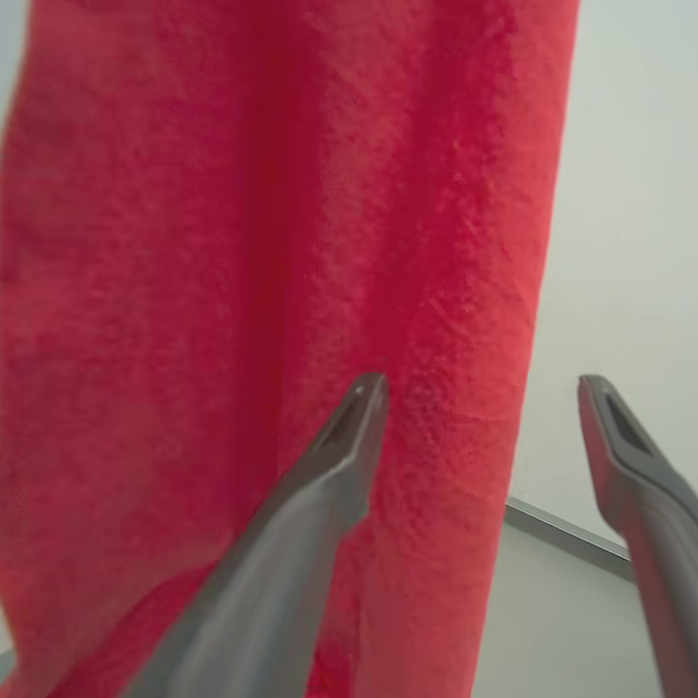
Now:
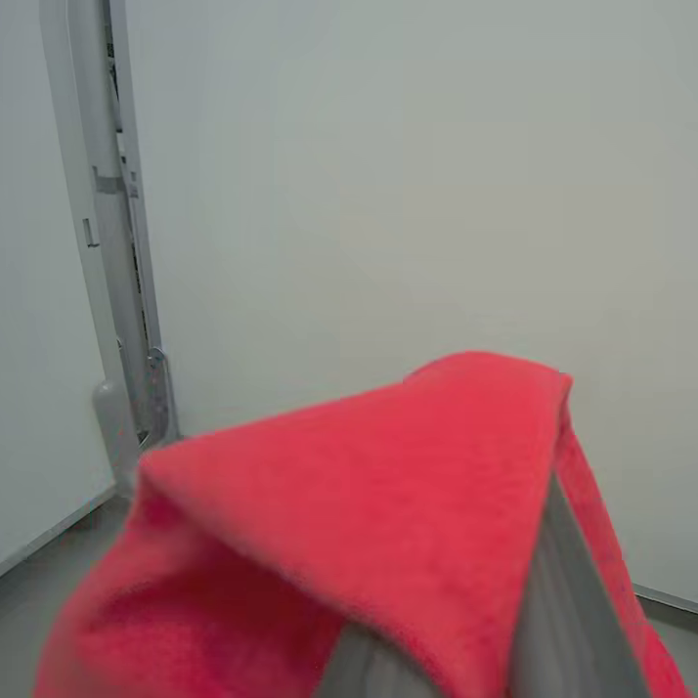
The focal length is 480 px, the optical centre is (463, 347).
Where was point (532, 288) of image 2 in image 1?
[631, 267]
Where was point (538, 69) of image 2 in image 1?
[666, 35]
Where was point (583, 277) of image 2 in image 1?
[687, 258]
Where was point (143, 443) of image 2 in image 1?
hidden
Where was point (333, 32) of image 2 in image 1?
out of view
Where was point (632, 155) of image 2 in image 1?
out of view
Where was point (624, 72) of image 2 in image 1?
out of view
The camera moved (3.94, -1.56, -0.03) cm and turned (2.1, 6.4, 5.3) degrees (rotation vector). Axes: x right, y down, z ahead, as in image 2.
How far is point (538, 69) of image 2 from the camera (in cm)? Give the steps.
Same point in image 1: (666, 35)
Lens distortion: too large to triangulate
Estimated depth ≈ 47.1 cm
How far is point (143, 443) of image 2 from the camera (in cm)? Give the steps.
Same point in image 1: hidden, so can't triangulate
Estimated depth ≈ 76.0 cm
